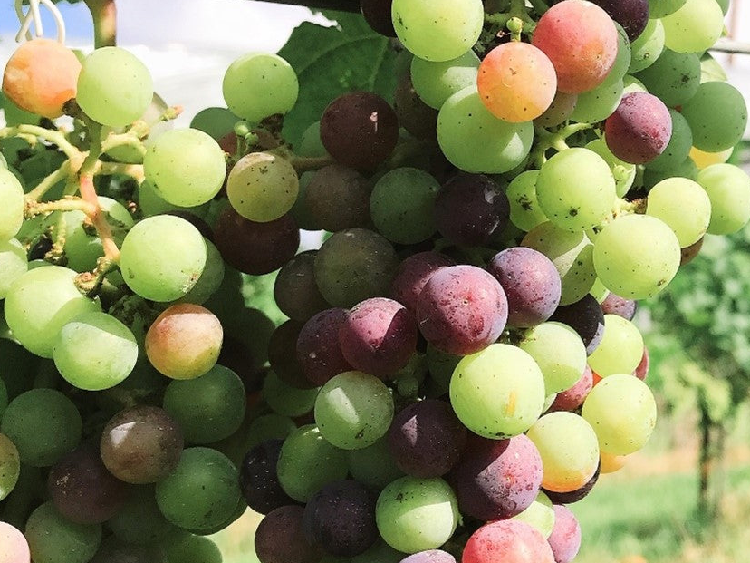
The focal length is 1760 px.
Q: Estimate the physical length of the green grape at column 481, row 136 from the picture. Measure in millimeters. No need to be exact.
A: 15 mm
